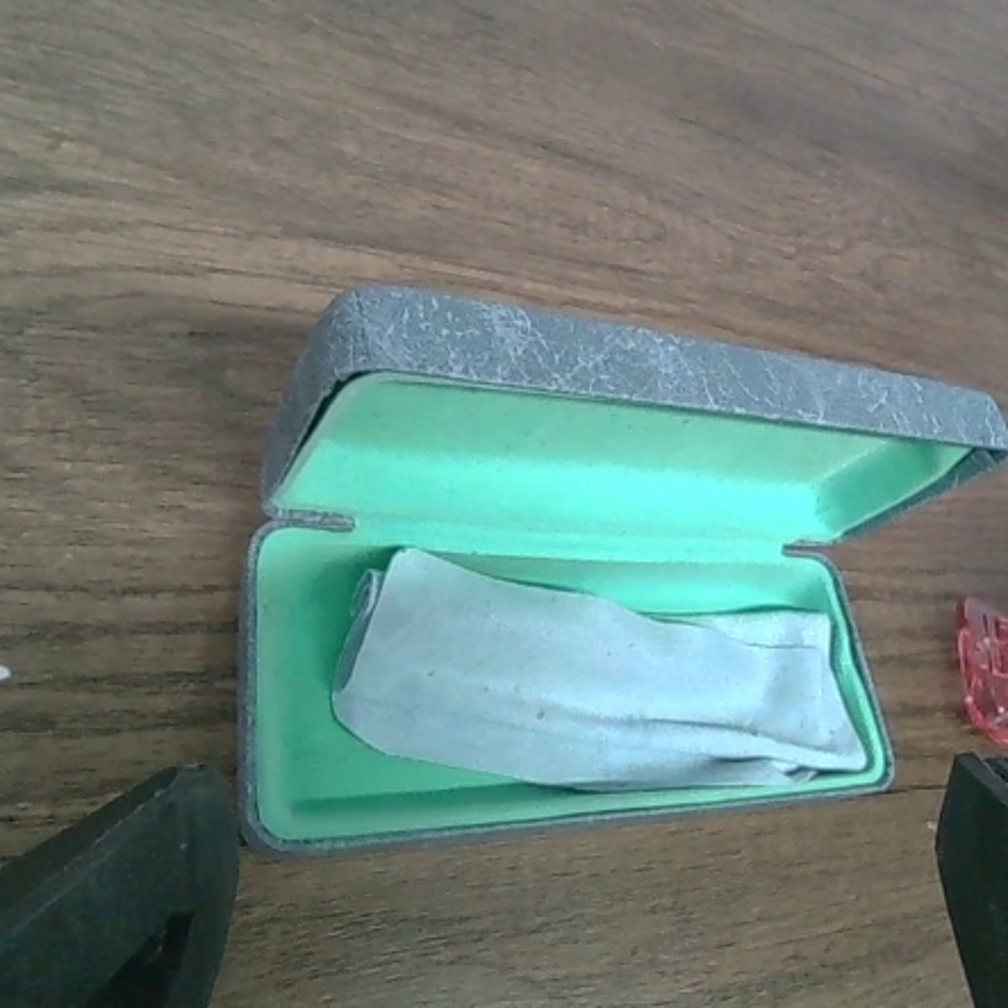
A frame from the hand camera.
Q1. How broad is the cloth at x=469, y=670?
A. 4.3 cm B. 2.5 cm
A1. A

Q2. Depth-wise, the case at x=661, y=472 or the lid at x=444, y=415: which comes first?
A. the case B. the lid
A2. B

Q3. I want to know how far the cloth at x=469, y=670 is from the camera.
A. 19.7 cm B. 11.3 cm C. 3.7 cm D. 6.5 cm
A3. A

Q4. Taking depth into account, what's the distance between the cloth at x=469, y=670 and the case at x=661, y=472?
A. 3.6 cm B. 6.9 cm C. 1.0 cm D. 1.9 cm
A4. B

